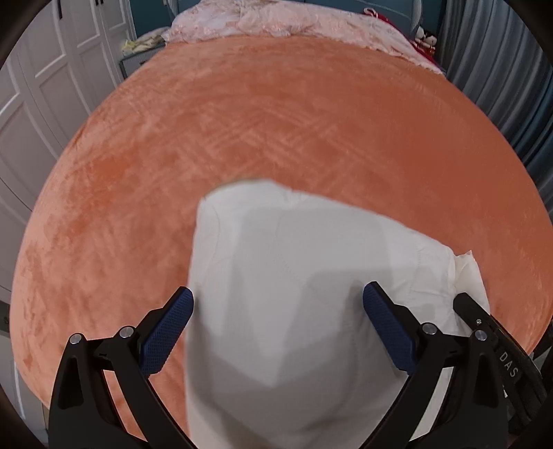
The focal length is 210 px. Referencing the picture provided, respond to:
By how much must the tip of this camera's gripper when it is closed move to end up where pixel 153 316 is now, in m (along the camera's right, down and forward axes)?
(-0.055, 0.007, -0.052)

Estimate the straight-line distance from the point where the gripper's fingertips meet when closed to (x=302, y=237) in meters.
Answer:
0.036

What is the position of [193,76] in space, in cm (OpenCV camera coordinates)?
(-24.3, -43.2, 47.2)

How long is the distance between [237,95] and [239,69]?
192 mm

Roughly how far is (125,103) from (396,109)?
2.365 ft

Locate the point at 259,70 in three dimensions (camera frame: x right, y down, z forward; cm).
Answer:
(-4.9, -42.9, 47.8)

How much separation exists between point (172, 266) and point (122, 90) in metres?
0.697

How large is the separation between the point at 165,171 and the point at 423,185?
40.7 centimetres

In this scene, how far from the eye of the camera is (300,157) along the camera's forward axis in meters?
0.300

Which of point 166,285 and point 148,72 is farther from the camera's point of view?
point 148,72

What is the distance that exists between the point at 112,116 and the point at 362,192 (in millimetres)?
605

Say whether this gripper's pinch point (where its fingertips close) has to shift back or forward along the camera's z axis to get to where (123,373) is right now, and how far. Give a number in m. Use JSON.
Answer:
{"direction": "back", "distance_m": 0.090}

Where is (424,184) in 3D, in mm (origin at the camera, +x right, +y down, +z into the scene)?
(243, -65, 283)

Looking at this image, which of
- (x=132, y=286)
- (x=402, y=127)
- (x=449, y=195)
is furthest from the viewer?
(x=402, y=127)

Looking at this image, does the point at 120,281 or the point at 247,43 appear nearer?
the point at 120,281

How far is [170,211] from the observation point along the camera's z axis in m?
0.247

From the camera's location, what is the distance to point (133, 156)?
298mm

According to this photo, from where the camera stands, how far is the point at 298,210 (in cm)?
16.1

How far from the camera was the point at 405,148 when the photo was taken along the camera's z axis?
1.071 feet

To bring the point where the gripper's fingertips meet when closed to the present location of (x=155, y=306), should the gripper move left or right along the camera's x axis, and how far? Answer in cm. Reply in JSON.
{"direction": "left", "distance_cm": 12.8}

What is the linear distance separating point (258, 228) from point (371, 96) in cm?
49.5

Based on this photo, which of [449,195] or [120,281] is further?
[449,195]

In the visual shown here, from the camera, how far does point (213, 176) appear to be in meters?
0.279

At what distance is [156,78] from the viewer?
48.7cm

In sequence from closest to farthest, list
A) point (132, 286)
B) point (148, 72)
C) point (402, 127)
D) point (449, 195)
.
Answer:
point (132, 286)
point (449, 195)
point (402, 127)
point (148, 72)

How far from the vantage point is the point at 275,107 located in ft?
1.214

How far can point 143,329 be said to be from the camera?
0.222 feet
